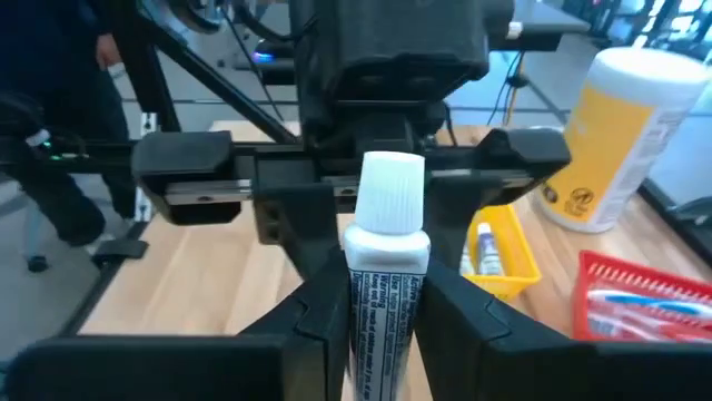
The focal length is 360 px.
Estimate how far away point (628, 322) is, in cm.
34.8
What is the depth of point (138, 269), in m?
0.43
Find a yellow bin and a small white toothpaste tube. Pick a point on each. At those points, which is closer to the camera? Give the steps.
Yellow bin: at (503, 285), depth ≈ 36.8 cm
Small white toothpaste tube: at (386, 241), depth ≈ 8.7 cm
Comparison: 8.7 < 36.8
Closer to the camera: small white toothpaste tube
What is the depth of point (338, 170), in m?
0.16
